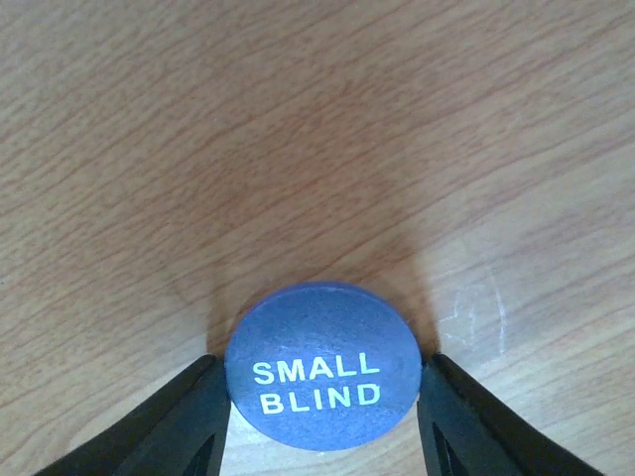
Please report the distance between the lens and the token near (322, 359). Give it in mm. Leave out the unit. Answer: 87
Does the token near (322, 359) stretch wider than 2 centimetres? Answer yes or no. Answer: yes
